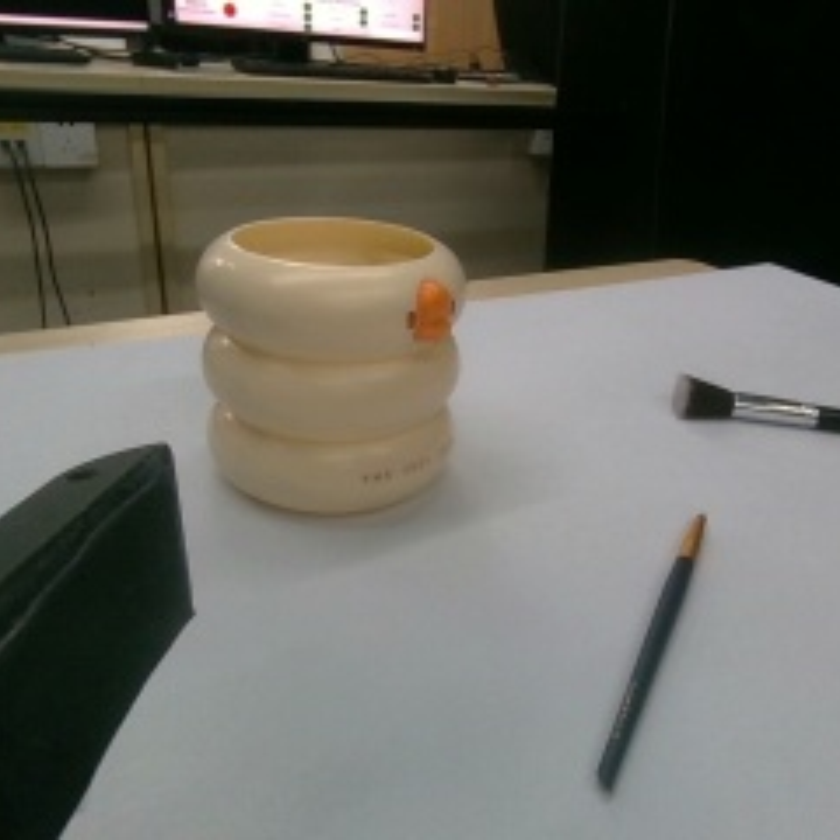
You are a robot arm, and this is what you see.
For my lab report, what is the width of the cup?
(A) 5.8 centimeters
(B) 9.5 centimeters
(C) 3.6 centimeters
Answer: B
